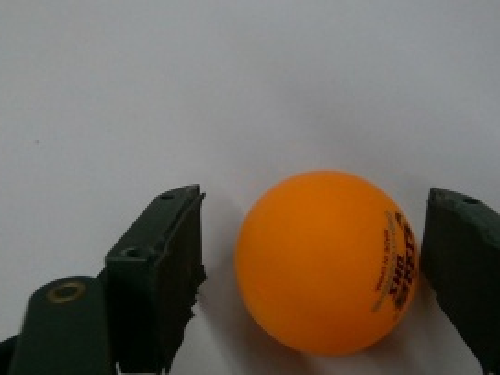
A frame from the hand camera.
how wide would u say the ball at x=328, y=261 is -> 3.7 cm
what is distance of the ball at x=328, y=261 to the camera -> 7.4 cm
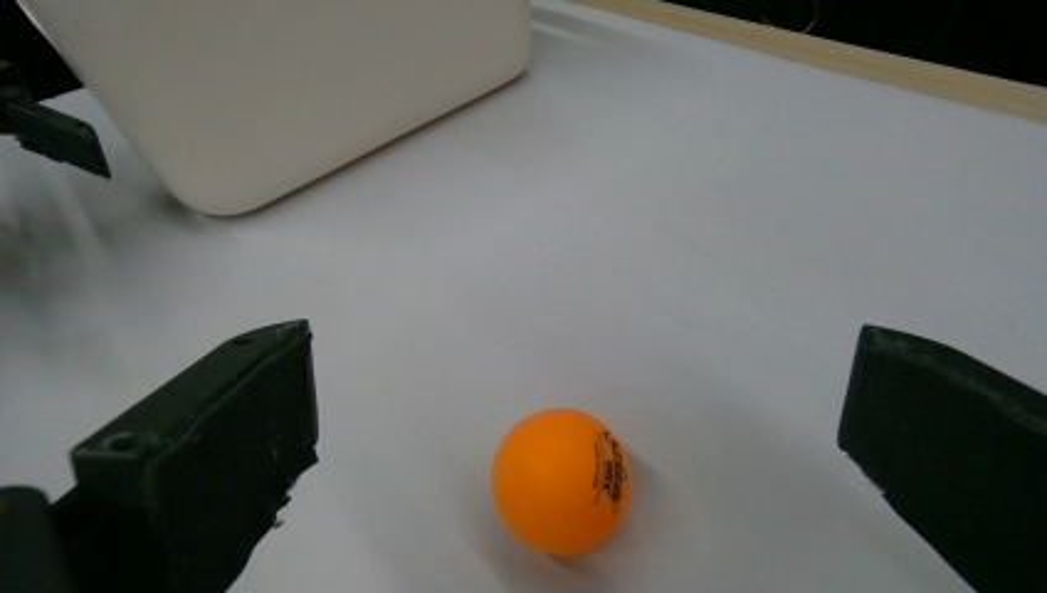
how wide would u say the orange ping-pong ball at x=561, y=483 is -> 3.8 cm
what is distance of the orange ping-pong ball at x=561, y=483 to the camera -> 13.8 cm
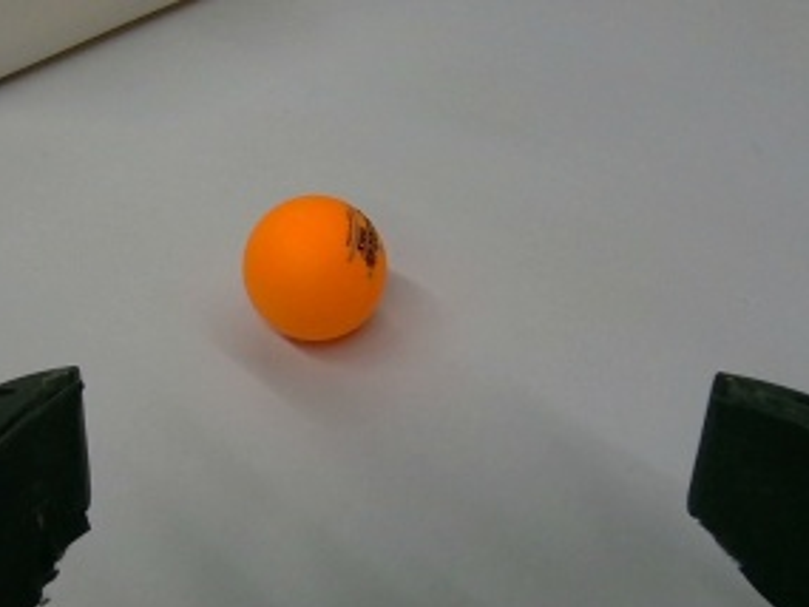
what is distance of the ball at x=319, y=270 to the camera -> 15.6 cm
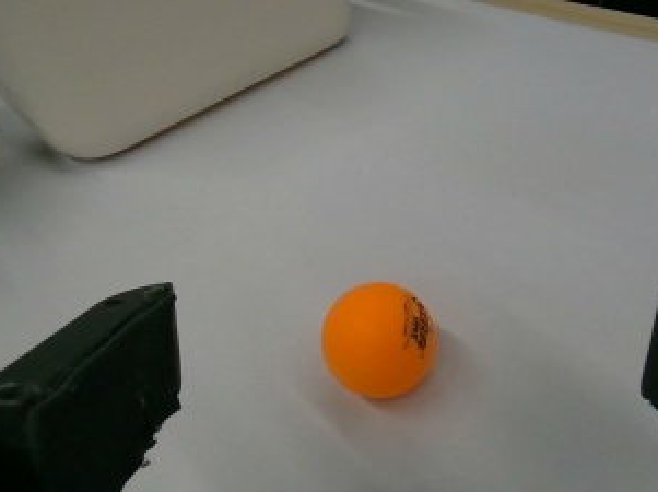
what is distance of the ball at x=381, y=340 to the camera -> 15.1 cm
